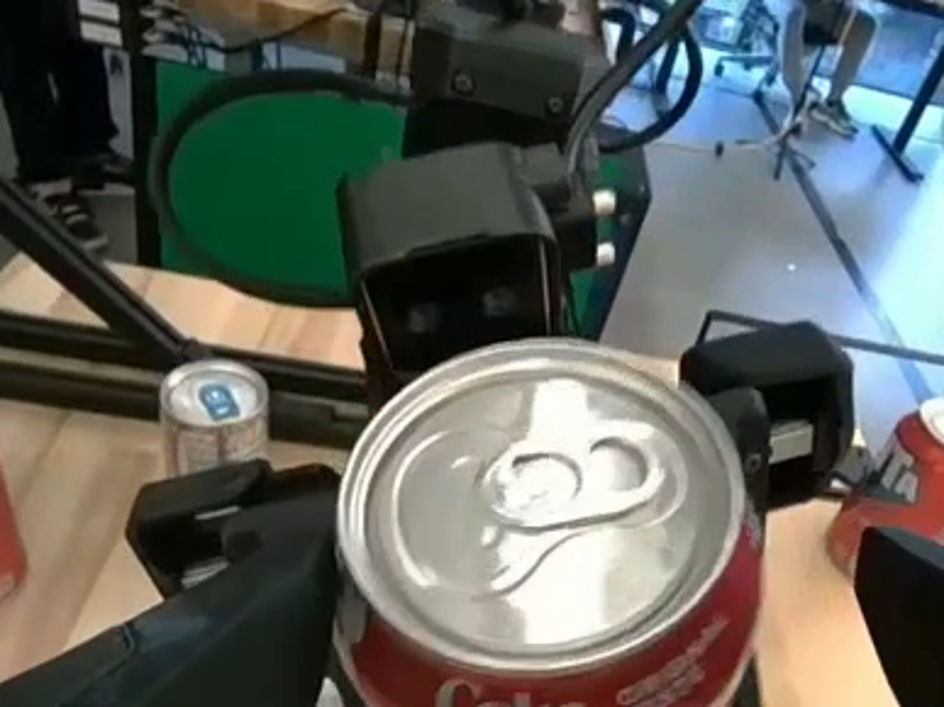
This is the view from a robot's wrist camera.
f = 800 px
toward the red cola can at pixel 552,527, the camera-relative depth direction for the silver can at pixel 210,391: closer
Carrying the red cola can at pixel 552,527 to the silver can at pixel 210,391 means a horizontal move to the left in the frame.
